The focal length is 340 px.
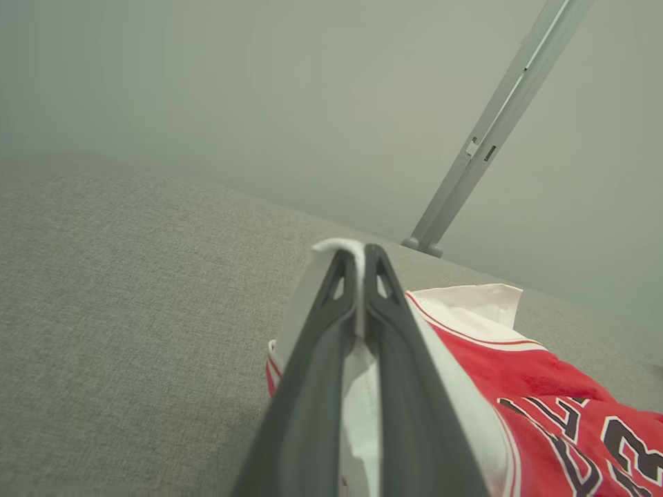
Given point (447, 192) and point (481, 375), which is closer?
point (481, 375)

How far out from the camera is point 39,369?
0.619 feet

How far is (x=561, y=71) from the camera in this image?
59.0 centimetres

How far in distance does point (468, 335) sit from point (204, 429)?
0.803 feet

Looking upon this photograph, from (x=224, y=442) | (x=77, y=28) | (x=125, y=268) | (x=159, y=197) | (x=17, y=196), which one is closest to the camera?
(x=224, y=442)

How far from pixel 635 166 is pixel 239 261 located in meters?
0.87

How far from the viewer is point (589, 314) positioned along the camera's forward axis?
0.52m

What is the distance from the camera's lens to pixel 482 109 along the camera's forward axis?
24.90 inches

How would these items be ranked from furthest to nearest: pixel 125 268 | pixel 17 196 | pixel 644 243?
pixel 644 243 → pixel 17 196 → pixel 125 268

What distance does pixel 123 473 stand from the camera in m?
0.17

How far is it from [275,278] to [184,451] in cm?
15.2

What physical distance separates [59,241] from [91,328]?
0.09 metres

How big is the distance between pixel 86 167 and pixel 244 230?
0.600 ft

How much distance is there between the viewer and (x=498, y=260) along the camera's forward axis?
833mm

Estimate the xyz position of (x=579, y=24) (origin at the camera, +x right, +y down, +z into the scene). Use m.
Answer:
(0.438, -0.398, 0.545)

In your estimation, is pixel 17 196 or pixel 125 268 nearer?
pixel 125 268

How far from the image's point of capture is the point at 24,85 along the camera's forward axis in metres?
0.60

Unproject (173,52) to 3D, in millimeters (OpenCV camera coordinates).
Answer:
(-273, -341, 578)

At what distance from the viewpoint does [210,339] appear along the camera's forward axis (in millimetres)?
239

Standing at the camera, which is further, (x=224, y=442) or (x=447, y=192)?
(x=447, y=192)

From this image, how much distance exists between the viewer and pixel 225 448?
0.19 meters

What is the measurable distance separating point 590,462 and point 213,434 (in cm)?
23.2

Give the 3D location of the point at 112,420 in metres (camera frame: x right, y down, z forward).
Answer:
(-0.116, 0.091, 0.183)
